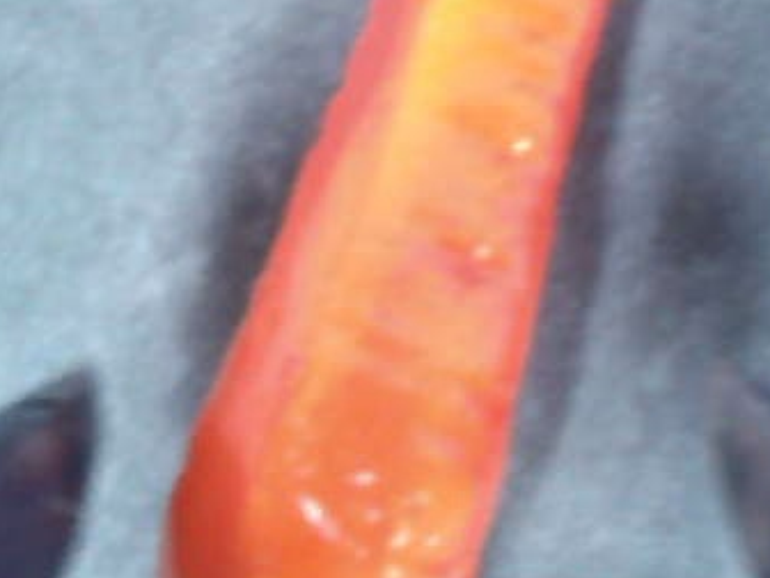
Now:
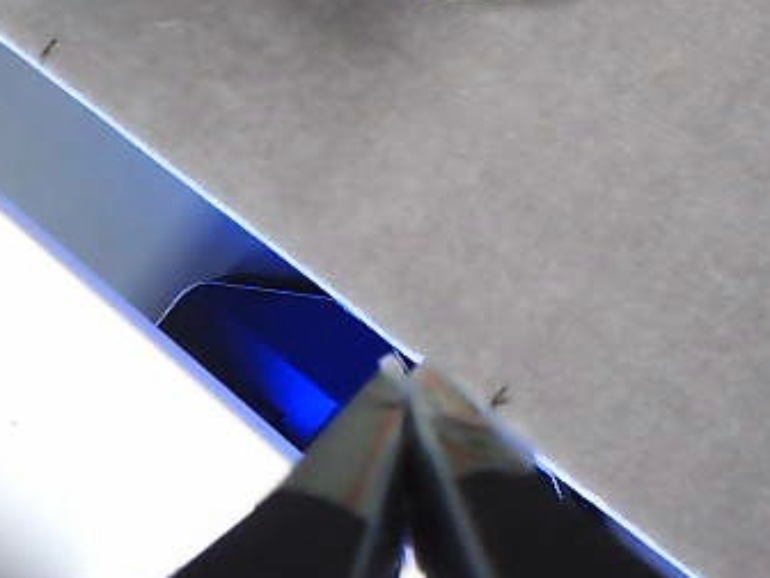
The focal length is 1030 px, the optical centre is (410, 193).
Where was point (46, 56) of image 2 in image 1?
out of view
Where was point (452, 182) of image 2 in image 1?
out of view
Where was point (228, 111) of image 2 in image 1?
out of view
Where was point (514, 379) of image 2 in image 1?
out of view
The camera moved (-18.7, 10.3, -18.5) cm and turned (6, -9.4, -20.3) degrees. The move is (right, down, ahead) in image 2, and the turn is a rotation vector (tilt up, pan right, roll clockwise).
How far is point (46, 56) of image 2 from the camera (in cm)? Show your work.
In image 1: out of view, so can't triangulate
Depth by eye: about 39.8 cm
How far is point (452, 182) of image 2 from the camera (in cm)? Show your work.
In image 1: out of view, so can't triangulate
Depth by eye: about 35.8 cm
